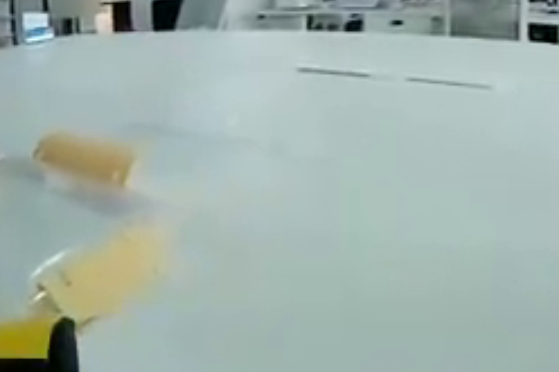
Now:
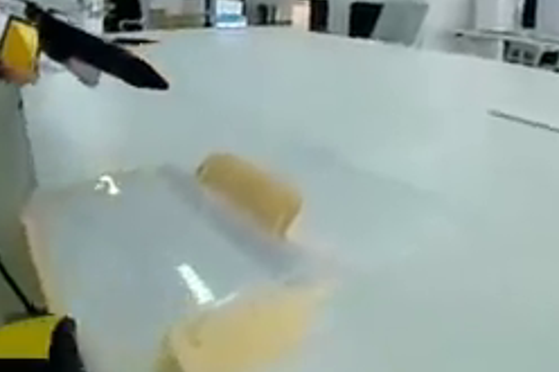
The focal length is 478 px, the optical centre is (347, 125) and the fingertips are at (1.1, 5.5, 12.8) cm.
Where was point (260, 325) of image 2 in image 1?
[120, 266]
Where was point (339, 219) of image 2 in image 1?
[175, 173]
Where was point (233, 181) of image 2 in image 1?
[69, 154]
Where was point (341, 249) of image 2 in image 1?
[181, 196]
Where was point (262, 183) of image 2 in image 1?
[96, 151]
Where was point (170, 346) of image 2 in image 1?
[44, 289]
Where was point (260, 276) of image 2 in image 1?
[111, 226]
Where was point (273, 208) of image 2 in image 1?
[109, 169]
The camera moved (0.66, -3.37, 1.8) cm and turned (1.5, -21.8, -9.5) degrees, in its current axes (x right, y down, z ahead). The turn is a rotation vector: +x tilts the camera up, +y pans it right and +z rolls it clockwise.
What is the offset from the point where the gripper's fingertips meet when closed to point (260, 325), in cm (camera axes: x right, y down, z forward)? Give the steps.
In image 1: (120, 266)
Lens distortion: too large to triangulate
Estimated depth ≈ 19.6 cm
Right of the camera ≈ -3.9 cm
Down from the camera ≈ 8.9 cm
From the fingertips = (right, down, depth) - fingertips = (-3.9, 8.9, 19.6) - (1.1, 5.5, 12.8) = (-5.0, 3.4, 6.8) cm
Between the fingers? no
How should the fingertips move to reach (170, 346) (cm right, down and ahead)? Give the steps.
In image 1: (44, 289)
Lens distortion: too large to triangulate
Estimated depth ≈ 16.9 cm
Right of the camera ≈ -7.2 cm
Down from the camera ≈ 8.9 cm
From the fingertips = (right, down, depth) - fingertips = (-7.2, 8.9, 16.9) - (1.1, 5.5, 12.8) = (-8.3, 3.4, 4.1) cm
Between the fingers? no
